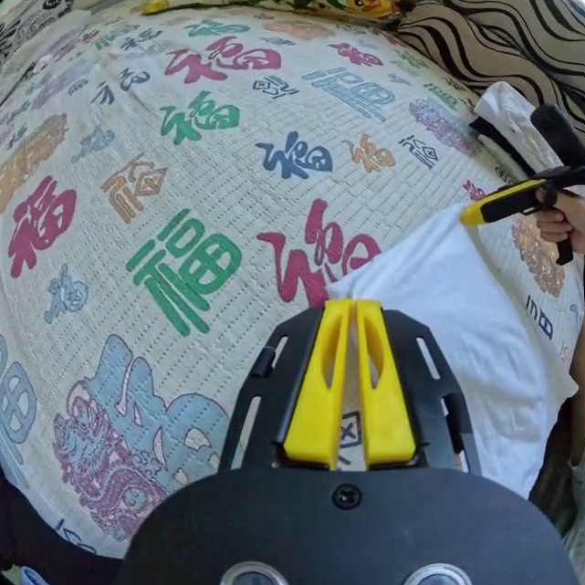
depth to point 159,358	0.189 m.
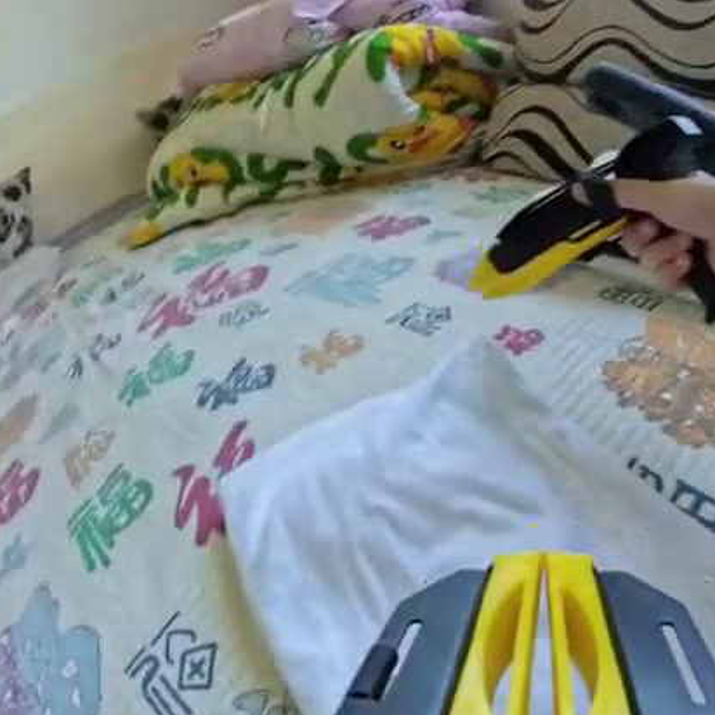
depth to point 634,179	0.270 m.
